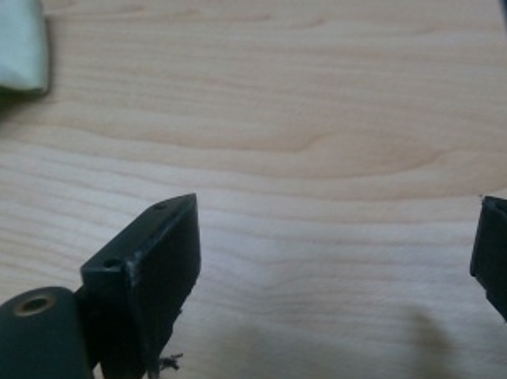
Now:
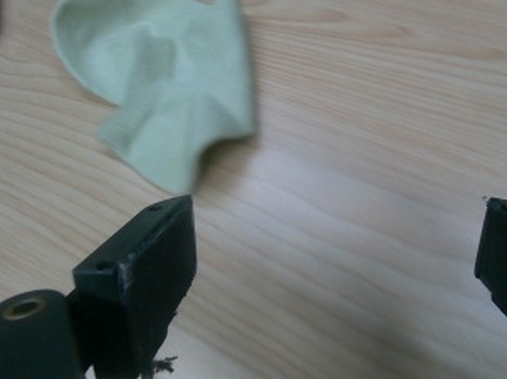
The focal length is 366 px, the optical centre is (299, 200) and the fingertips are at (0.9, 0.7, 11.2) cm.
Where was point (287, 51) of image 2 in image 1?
[90, 34]
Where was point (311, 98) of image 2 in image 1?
[109, 63]
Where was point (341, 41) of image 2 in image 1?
[139, 23]
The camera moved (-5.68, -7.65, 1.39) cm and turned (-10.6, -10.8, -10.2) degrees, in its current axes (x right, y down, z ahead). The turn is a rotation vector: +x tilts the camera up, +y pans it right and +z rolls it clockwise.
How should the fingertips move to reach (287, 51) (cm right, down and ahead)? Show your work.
In image 1: (90, 34)
Lens distortion: small
Without the rotation = (90, 34) rotated by (10.6, 10.8, 10.2) degrees = (194, -69)
Shift in y = -69 - 51 = -120 px
Pixels from centre = -69 - 200 = -269 px
Depth = (focal length · move down - pixels from centre · move ahead) / shift = (366 · (-7.65) - (-269) · 1.39) / (-120) = (-2799.9 - (-373.91)) / (-120) = -2425.99 / (-120) = 20.2 cm
Right of the camera = (x - centre x) · depth / focal length = (287 - 299) · 20.2 / 366 = -0.7 cm
Down from the camera = (y - centre y) · depth / focal length = (51 - 200) · 20.2 / 366 = -8.2 cm
Offset = (right, down, depth) - fingertips = (-0.7, -8.2, 20.2) - (0.9, 0.7, 11.2) = (-1.6, -8.9, 9.0) cm
Would the fingertips close on that exact spot? no
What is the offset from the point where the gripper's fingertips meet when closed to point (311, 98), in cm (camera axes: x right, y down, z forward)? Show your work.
In image 1: (109, 63)
Lens distortion: small
Without the rotation = (109, 63) rotated by (10.6, 10.8, 10.2) degrees = (209, -35)
Shift in y = -35 - 98 = -133 px
Pixels from centre = -35 - 200 = -235 px
Depth = (focal length · move down - pixels from centre · move ahead) / shift = (366 · (-7.65) - (-235) · 1.39) / (-133) = (-2799.9 - (-326.65)) / (-133) = -2473.25 / (-133) = 18.6 cm
Right of the camera = (x - centre x) · depth / focal length = (311 - 299) · 18.6 / 366 = 0.6 cm
Down from the camera = (y - centre y) · depth / focal length = (98 - 200) · 18.6 / 366 = -5.2 cm
Offset = (right, down, depth) - fingertips = (0.6, -5.2, 18.6) - (0.9, 0.7, 11.2) = (-0.3, -5.9, 7.4) cm
Would the fingertips close on that exact spot? no
